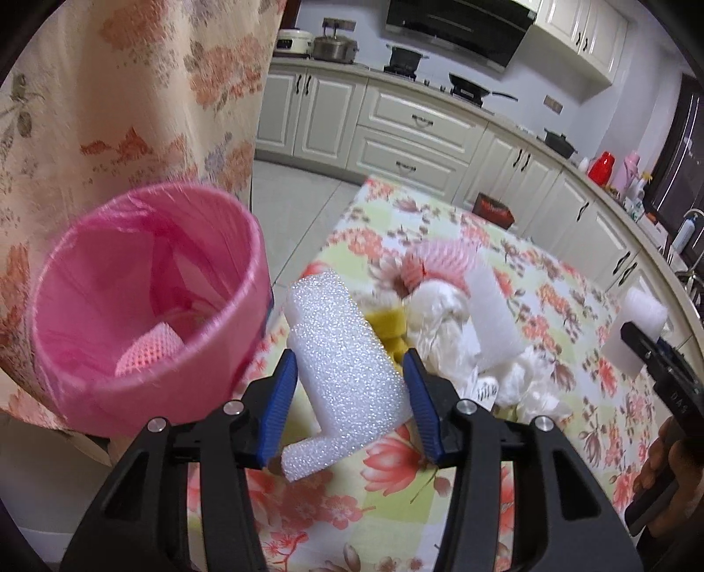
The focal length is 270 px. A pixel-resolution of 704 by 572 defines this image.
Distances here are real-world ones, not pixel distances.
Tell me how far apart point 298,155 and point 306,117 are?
0.910 ft

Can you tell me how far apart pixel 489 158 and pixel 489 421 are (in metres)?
1.734

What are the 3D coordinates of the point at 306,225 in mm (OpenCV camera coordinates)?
(-226, -329, 1352)

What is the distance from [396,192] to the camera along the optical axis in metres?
0.479

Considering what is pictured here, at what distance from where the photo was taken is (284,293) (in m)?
1.040

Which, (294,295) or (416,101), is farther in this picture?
(416,101)

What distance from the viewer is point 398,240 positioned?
37.6 cm

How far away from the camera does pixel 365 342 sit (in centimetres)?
11.8

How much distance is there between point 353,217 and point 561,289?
42.6 centimetres

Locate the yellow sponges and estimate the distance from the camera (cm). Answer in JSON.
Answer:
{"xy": [387, 328], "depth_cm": 21.0}

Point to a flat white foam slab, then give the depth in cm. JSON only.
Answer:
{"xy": [492, 317], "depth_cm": 20.0}

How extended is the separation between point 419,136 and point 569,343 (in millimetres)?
1469

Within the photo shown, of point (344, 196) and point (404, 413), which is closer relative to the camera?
point (404, 413)

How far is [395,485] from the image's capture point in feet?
0.559

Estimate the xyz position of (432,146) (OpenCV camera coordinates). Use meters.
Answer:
(0.492, -0.861, 1.414)

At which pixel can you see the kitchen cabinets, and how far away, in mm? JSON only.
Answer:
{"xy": [413, 131], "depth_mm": 1381}

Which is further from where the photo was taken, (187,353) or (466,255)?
(466,255)

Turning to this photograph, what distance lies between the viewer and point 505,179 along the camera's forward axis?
141.2 cm

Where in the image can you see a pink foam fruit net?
(440,263)

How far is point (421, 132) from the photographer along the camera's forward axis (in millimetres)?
1376

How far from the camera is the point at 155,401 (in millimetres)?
123

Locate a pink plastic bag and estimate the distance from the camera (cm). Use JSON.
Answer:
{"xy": [145, 303], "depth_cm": 31.0}

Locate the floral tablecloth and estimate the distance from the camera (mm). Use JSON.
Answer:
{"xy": [572, 317], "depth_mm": 365}
